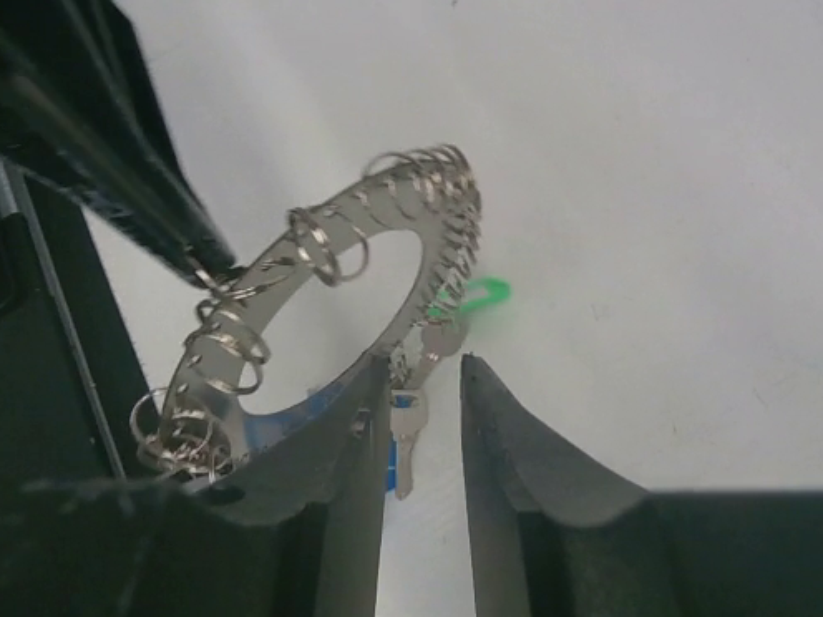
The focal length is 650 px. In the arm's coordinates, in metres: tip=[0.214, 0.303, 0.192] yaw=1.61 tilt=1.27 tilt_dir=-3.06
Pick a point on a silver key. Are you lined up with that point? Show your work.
Silver key: at (412, 428)
Going straight down, the gripper lands at: (480, 470)
Offset right in the image ≈ -0.031 m
Offset up in the image ≈ 0.019 m
Image right, in the arm's axes = (cos(yaw), sin(yaw)) = (cos(1.61), sin(1.61)) = (-0.039, 0.999)
Image up, in the arm's axes = (-sin(yaw), cos(yaw)) = (-0.999, -0.039)
Move = offset right * image right + offset up * image up = -0.031 * (-0.039, 0.999) + 0.019 * (-0.999, -0.039) = (-0.018, -0.032) m
Goal = tip + move = (0.214, 0.303) + (-0.018, -0.032) = (0.196, 0.271) m
Distance to move = sqrt((-0.018)^2 + (-0.032)^2) = 0.037 m
Lined up (within 0.02 m)? 0.037 >= 0.02, so no
